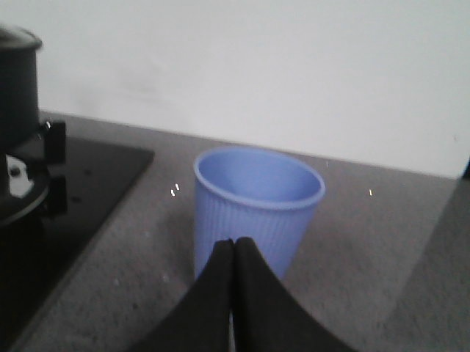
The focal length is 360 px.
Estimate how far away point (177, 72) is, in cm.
52.8
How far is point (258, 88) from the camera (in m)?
0.536
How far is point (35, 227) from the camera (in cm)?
29.5
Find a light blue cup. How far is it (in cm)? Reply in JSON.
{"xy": [260, 194], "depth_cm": 27.5}
